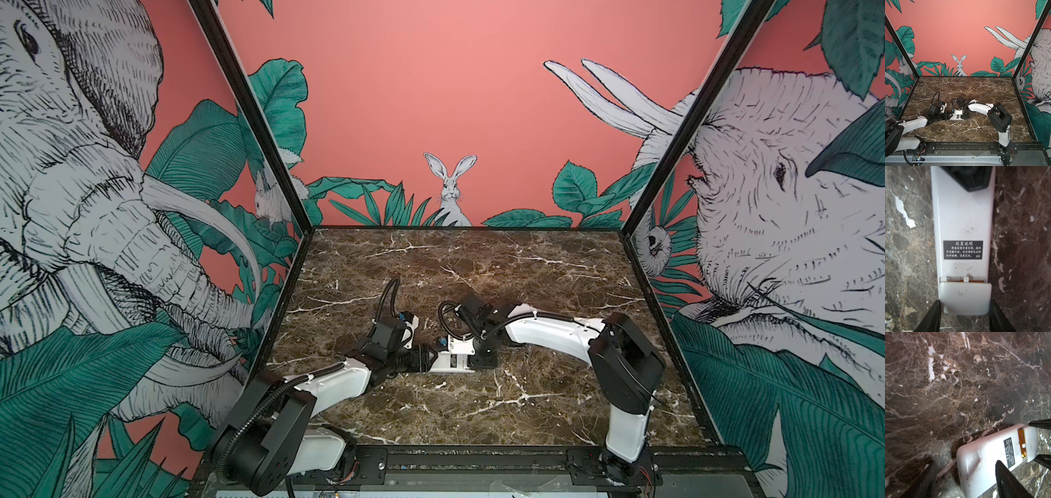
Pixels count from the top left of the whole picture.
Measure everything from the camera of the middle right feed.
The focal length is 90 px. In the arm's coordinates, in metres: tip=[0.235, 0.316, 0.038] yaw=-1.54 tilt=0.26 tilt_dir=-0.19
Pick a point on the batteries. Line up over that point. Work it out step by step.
Batteries: at (958, 281)
Going straight down, the gripper lands at: (962, 305)
Gap right in the picture ≈ -0.003 m
Gap up in the picture ≈ 0.022 m
Picture right, in the arm's axes = (cos(yaw), sin(yaw)) = (cos(-1.54), sin(-1.54)) = (0.031, -1.000)
Picture up, in the arm's axes = (-sin(yaw), cos(yaw)) = (1.000, 0.031)
Move = gap right · picture right + gap up · picture up = -0.003 · (0.031, -1.000) + 0.022 · (1.000, 0.031) = (0.022, 0.004) m
Target = tip + move = (0.235, 0.316) + (0.022, 0.004) = (0.257, 0.320) m
Distance to move = √(0.022² + 0.004²) = 0.022 m
Already lined up (within 0.02 m)? 0.022 ≥ 0.02, so no
